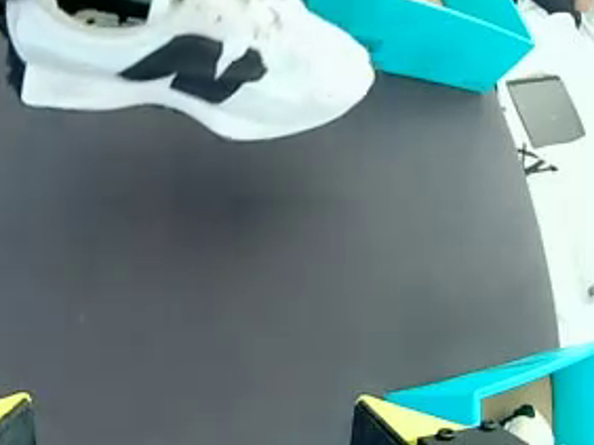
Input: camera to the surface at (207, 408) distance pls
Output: 371 millimeters from the camera.
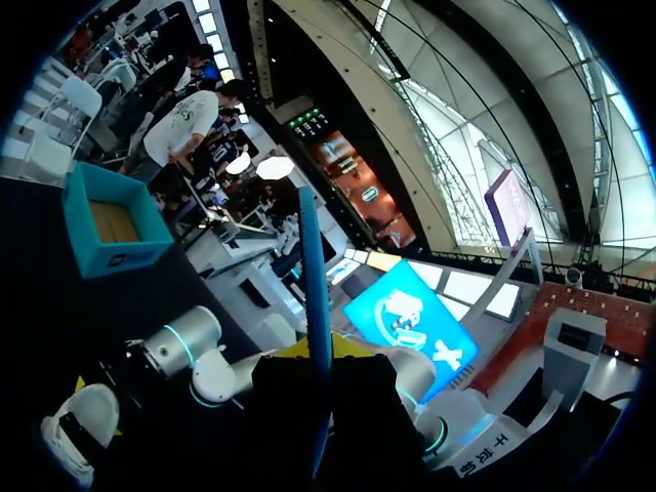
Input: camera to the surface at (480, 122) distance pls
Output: 2980 millimeters from the camera.
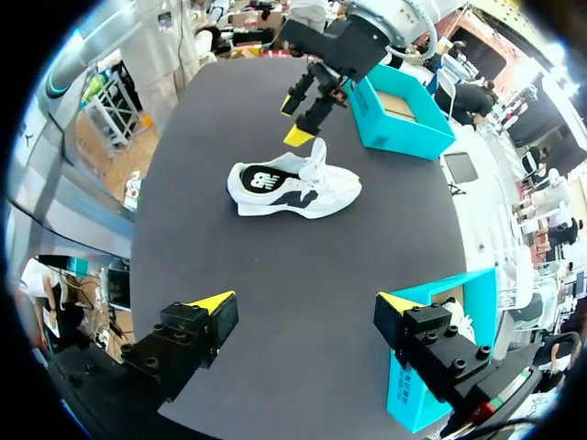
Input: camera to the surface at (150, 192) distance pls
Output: 392 millimeters from the camera.
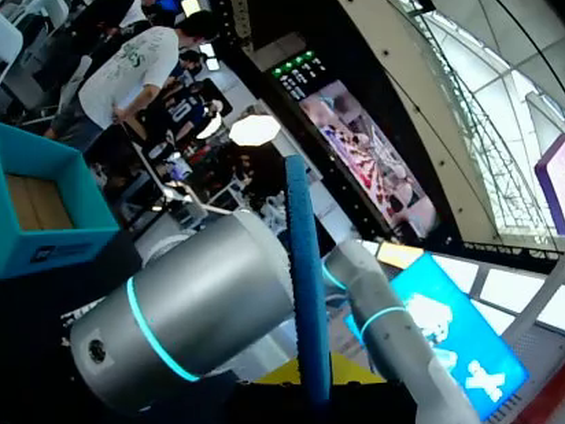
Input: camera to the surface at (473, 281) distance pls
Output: 3230 millimeters from the camera.
